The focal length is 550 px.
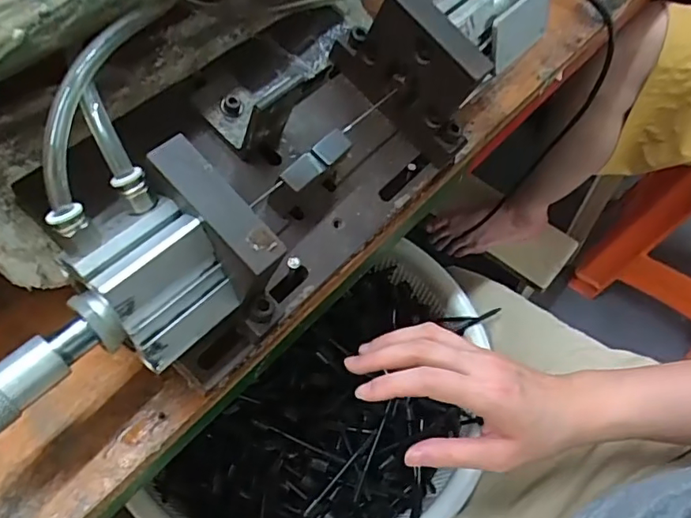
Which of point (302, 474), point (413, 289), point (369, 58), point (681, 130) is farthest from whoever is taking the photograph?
point (681, 130)

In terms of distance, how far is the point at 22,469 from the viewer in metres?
0.256

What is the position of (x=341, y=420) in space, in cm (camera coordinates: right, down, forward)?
(-0.3, 13.1, 44.2)

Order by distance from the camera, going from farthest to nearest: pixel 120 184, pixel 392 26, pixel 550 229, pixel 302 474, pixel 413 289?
pixel 550 229
pixel 413 289
pixel 302 474
pixel 392 26
pixel 120 184

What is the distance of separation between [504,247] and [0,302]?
95.7 cm

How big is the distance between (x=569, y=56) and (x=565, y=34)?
0.136 ft

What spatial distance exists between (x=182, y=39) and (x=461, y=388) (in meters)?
0.308

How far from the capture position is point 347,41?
363mm

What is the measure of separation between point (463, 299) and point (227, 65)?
0.325m

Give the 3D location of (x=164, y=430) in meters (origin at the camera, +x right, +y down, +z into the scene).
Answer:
(-0.094, 0.089, 0.277)

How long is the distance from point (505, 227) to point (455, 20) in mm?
774

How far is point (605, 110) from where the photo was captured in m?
0.781

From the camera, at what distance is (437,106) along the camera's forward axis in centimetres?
35.3

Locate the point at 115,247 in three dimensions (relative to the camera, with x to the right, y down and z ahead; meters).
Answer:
(-0.096, -0.005, 0.226)

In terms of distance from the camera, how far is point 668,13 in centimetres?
69.0

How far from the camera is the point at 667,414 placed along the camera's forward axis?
0.357m

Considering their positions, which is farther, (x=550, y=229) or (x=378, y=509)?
(x=550, y=229)

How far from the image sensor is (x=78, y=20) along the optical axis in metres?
0.237

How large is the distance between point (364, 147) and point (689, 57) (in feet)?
1.731

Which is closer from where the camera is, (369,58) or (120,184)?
(120,184)

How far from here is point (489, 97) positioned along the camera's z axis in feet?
1.486

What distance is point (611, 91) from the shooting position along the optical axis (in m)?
0.746

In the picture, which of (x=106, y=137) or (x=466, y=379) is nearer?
(x=106, y=137)
